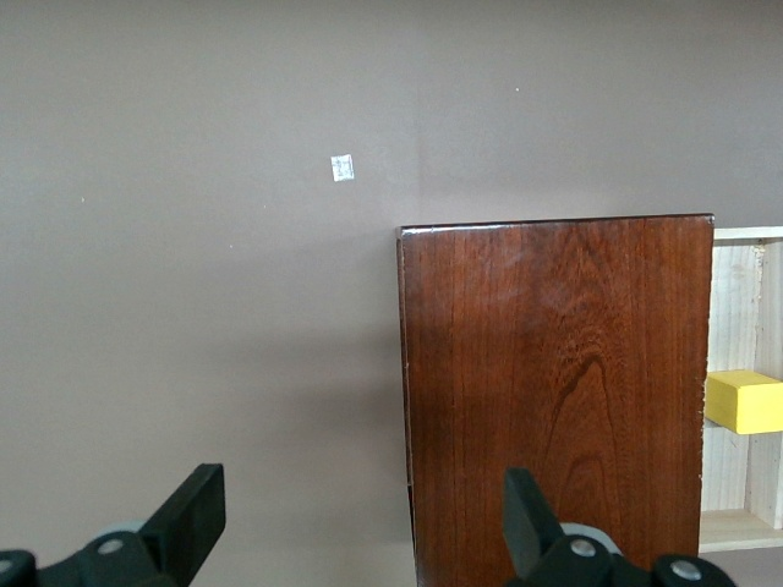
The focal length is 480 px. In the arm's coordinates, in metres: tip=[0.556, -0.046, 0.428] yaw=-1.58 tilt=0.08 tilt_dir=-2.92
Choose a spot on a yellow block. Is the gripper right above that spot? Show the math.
Yellow block: at (743, 400)
Going straight down, the gripper lands at: (380, 292)
Error right in the image ≈ 0.347 m
Error up in the image ≈ -0.089 m
Image right, in the arm's axes = (cos(yaw), sin(yaw)) = (cos(-1.58), sin(-1.58)) = (-0.009, -1.000)
Image up, in the arm's axes = (-sin(yaw), cos(yaw)) = (1.000, -0.009)
Move = error right × image right + error up × image up = 0.347 × (-0.009, -1.000) + (-0.089) × (1.000, -0.009) = (-0.092, -0.346) m
Goal = tip + move = (0.556, -0.046) + (-0.092, -0.346) = (0.464, -0.392) m
Distance to move = √((-0.092)² + (-0.346)²) = 0.358 m
Lined up (within 0.02 m)? 0.358 ≥ 0.02, so no
